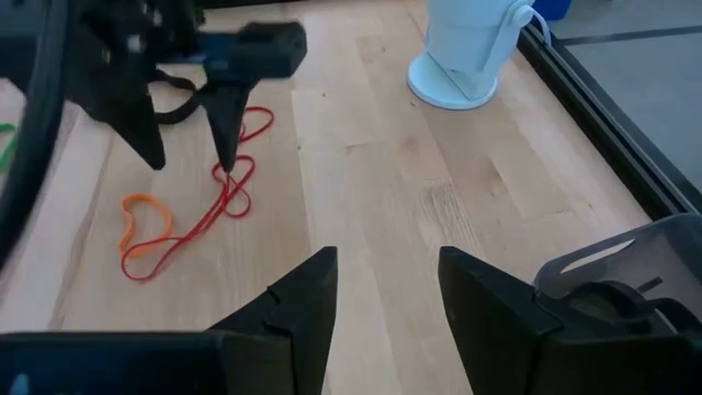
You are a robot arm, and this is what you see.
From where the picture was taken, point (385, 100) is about 16 inches away.
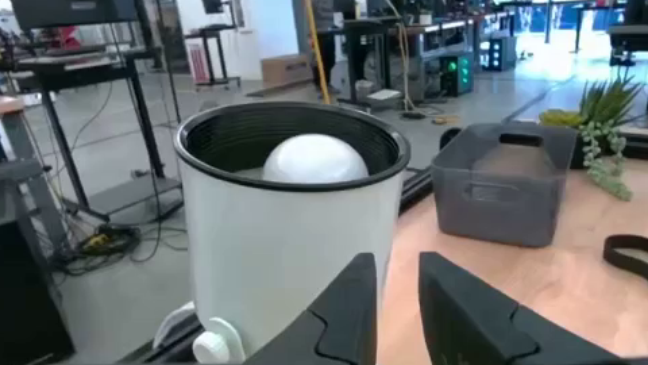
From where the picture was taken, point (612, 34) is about 45 inches away.
